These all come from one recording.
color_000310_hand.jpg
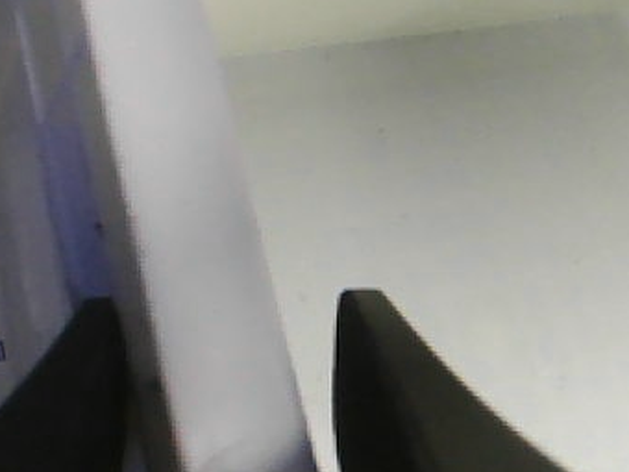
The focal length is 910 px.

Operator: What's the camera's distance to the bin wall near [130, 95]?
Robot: 100 mm
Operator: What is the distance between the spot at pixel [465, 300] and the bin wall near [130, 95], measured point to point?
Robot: 274 mm
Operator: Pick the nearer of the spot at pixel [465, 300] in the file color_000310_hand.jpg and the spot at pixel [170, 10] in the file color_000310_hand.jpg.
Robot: The spot at pixel [170, 10] in the file color_000310_hand.jpg
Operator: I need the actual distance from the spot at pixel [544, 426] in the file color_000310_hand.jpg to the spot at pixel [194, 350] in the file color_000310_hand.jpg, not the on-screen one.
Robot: 286 mm
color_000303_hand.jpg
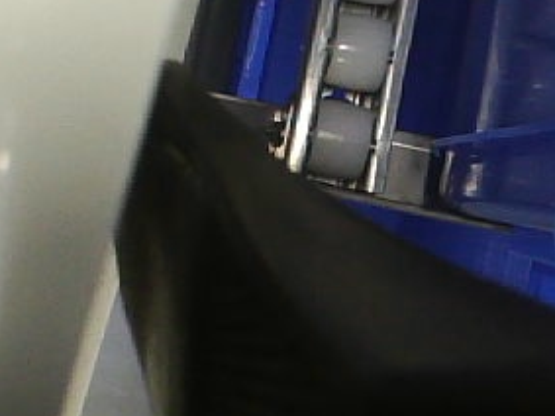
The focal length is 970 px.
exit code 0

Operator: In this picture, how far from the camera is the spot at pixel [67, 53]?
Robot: 82 mm
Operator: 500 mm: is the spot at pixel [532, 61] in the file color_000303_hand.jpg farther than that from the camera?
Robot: No
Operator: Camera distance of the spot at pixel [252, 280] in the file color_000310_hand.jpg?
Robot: 99 mm
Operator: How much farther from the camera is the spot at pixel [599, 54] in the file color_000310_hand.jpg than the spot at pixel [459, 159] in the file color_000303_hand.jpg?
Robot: 67 mm
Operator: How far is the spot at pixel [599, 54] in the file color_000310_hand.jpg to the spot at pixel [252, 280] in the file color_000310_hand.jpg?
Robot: 362 mm
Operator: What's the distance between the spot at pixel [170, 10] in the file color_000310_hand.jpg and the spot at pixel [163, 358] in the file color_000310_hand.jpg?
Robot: 39 mm
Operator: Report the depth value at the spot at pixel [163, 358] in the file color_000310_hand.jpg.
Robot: 96 mm
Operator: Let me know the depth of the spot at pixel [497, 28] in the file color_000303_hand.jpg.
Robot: 357 mm
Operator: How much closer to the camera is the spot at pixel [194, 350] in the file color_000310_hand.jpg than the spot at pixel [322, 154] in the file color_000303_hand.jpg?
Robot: 295 mm
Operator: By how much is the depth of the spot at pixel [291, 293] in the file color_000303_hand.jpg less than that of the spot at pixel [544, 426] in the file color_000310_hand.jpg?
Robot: 286 mm
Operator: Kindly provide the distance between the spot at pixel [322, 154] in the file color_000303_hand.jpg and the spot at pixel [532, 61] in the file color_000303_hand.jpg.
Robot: 89 mm
